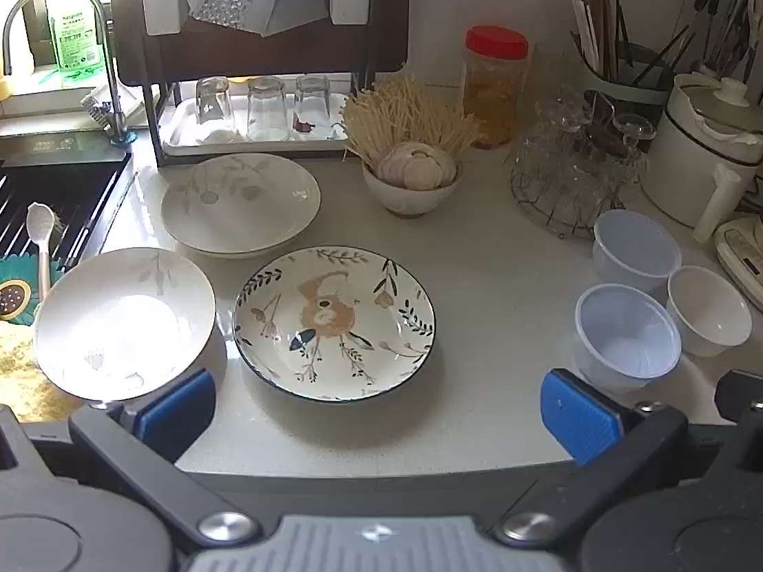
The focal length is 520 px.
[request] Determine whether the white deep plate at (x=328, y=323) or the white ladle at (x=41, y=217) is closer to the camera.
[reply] The white deep plate.
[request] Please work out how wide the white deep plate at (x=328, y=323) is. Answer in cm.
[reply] 18.4 centimetres.
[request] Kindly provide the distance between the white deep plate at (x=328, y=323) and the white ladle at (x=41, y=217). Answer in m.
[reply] 0.477 metres.
